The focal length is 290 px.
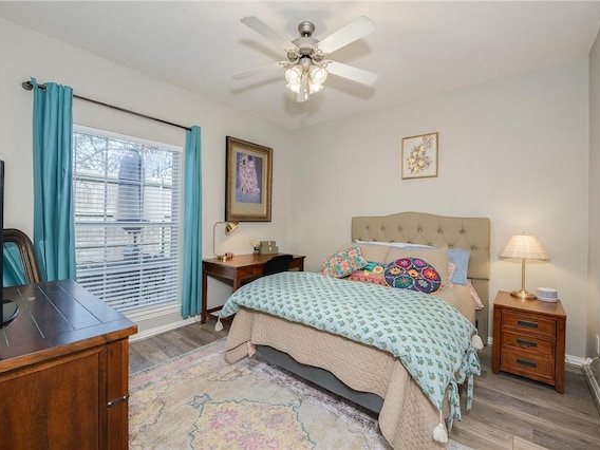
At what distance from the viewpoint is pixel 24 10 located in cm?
212

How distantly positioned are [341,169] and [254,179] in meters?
1.25

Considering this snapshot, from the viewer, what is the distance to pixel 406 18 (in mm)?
2093

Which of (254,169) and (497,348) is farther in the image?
(254,169)

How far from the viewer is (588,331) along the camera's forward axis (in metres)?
2.46

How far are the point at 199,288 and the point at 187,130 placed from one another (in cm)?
183

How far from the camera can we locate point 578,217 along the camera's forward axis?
8.38 ft

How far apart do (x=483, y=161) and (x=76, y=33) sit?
388 centimetres

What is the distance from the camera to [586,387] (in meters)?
2.21

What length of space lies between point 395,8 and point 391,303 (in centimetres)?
201

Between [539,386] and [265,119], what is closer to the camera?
[539,386]

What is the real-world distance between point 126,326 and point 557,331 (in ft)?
9.15

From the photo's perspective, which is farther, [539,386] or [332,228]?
[332,228]

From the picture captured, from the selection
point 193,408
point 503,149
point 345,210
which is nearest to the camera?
point 193,408

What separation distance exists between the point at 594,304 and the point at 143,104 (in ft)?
14.4

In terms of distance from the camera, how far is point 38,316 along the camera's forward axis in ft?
3.76

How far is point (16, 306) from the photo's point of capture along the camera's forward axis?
1230 millimetres

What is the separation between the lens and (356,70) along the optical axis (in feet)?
6.83

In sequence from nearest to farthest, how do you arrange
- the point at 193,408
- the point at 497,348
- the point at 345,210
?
1. the point at 193,408
2. the point at 497,348
3. the point at 345,210

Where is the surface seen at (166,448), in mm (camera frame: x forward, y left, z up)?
(1596, 731, -1222)

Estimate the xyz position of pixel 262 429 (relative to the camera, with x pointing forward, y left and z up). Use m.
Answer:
(1.74, 0.22, -1.22)

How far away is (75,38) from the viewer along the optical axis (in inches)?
95.8

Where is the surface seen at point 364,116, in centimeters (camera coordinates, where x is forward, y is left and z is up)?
(388, -87, 144)
